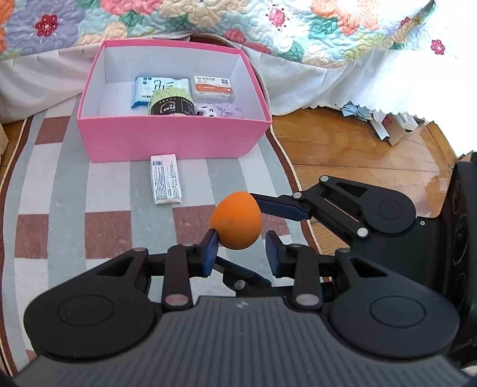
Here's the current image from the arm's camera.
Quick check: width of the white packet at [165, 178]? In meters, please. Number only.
0.043
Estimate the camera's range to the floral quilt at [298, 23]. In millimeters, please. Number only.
364
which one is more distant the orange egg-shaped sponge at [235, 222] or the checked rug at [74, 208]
checked rug
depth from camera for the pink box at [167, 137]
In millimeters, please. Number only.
303
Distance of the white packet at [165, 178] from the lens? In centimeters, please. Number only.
31.8
